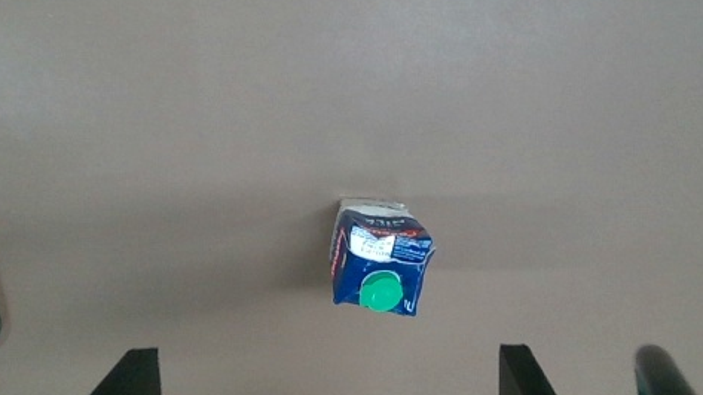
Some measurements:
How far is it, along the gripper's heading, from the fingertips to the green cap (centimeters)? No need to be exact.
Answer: roughly 27 centimetres
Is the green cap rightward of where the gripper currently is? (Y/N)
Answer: Y
